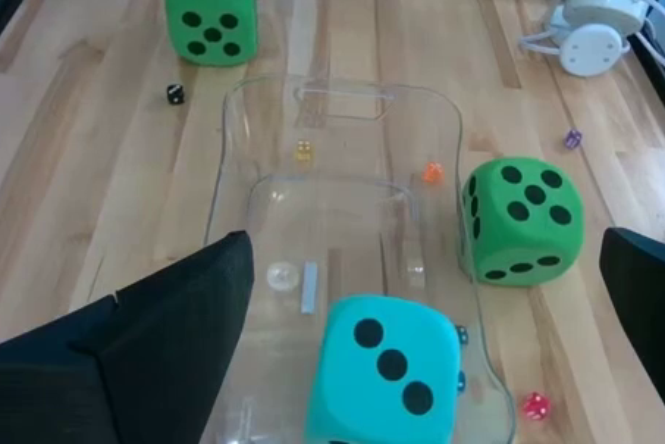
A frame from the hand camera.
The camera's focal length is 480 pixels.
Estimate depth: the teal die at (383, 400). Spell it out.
twenty-five centimetres
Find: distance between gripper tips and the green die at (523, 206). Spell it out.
twenty-five centimetres
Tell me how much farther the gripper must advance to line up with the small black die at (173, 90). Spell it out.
thirty-four centimetres
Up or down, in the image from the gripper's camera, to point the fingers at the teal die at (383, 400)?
down
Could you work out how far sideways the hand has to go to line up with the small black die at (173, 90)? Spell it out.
left: twenty-one centimetres
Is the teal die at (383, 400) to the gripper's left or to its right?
left
